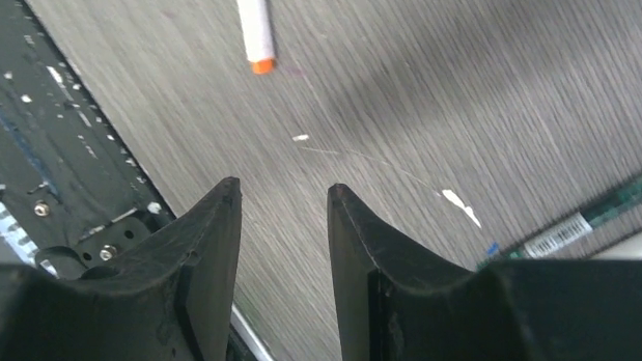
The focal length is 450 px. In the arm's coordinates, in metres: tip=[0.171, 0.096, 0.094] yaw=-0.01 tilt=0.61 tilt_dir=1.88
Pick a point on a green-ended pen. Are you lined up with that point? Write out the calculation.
Green-ended pen: pixel (627, 195)
Spot straight below the gripper: (321, 123)
Offset right in the image ≈ 0.142 m
Offset up in the image ≈ -0.024 m
Image right, in the arm's axes = (cos(yaw), sin(yaw)) = (cos(-0.01), sin(-0.01)) = (1.000, -0.010)
Image up, in the arm's axes = (-sin(yaw), cos(yaw)) = (0.010, 1.000)
Move = offset right × image right + offset up × image up = 0.142 × (1.000, -0.010) + (-0.024) × (0.010, 1.000) = (0.142, -0.025) m
New position = tip + move = (0.171, 0.096) + (0.142, -0.025) = (0.313, 0.071) m
Distance to move = √(0.142² + (-0.025)²) = 0.144 m
Lined up (within 0.02 m)? 0.144 ≥ 0.02, so no
